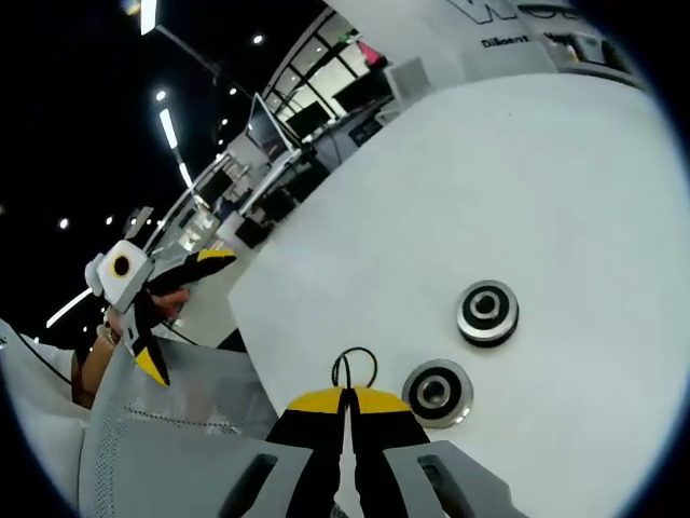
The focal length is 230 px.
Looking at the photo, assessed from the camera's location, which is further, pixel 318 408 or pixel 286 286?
pixel 286 286

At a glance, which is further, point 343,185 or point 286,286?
point 343,185

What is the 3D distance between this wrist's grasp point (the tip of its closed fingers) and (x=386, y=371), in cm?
4.0

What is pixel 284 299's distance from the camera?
0.316 meters

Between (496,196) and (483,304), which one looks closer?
(483,304)

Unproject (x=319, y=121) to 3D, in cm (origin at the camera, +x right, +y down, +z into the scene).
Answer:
(-34.7, -189.9, 233.2)

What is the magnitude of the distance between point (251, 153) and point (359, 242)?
525.3 cm

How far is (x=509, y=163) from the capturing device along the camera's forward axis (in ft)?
0.669

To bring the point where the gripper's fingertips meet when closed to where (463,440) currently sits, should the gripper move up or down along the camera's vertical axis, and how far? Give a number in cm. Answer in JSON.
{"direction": "down", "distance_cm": 3.3}

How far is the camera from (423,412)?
0.340 ft

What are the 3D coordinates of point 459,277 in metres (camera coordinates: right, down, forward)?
(0.089, 0.002, 0.167)

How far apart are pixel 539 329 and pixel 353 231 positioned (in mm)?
262

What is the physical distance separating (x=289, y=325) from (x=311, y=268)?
9.4cm

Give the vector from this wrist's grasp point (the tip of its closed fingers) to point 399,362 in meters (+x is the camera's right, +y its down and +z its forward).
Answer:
(0.034, 0.001, 0.029)

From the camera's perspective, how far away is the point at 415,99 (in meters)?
1.252

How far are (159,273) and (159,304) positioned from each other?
0.046 m

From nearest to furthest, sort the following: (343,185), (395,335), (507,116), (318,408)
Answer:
(318,408) → (395,335) → (507,116) → (343,185)

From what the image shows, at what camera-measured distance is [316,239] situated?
37.7cm

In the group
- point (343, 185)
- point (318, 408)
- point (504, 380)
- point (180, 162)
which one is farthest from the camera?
point (180, 162)

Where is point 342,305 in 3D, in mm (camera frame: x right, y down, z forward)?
(-6, 31, 232)

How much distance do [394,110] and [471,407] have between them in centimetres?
181.3

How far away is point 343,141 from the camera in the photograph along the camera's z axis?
1886 mm

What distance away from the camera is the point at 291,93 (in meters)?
3.304

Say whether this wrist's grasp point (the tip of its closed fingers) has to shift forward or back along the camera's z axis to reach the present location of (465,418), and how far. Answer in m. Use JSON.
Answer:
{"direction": "back", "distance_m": 0.025}

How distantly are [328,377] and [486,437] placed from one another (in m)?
0.137

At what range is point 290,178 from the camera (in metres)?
2.712

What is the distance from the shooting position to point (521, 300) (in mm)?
122
